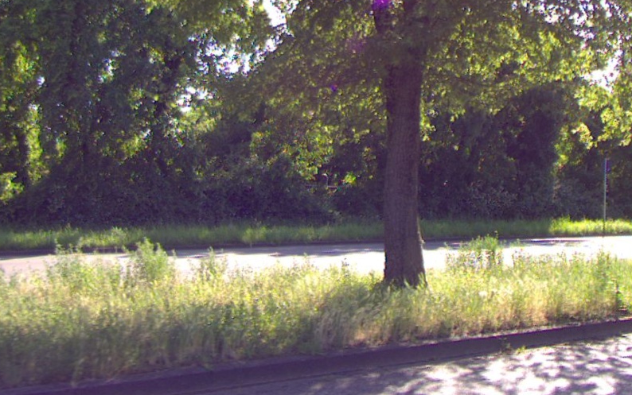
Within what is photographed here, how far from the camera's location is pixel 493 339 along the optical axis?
7222 mm

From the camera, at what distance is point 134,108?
28763 mm

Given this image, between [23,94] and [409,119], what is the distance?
2076cm

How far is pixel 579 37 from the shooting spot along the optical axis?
7.83 meters

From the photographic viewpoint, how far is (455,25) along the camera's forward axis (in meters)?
8.27

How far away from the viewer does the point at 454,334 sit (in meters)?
7.25

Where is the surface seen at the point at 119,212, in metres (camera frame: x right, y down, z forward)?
(-7.19, 0.53, 28.21)

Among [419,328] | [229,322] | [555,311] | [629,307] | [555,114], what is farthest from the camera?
[555,114]

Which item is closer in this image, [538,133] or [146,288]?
[146,288]

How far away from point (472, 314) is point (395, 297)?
0.80 m

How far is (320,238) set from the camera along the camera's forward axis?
24884 millimetres

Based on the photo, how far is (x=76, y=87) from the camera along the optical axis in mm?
26016

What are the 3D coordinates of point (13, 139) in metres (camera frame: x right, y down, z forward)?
(-11.34, -2.09, 28.57)

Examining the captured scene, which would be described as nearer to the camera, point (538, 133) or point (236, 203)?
point (236, 203)

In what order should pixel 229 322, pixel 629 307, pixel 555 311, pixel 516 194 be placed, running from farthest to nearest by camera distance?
1. pixel 516 194
2. pixel 629 307
3. pixel 555 311
4. pixel 229 322

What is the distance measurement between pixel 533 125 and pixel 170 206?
22.5 metres

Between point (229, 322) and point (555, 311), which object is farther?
point (555, 311)

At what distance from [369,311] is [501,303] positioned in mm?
1829

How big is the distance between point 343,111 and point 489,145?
32.4m

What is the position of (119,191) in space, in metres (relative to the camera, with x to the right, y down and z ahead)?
(-7.16, -0.19, 28.12)

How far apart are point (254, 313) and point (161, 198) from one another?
23.4m

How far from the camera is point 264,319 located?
22.5 ft

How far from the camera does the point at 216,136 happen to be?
44983 mm
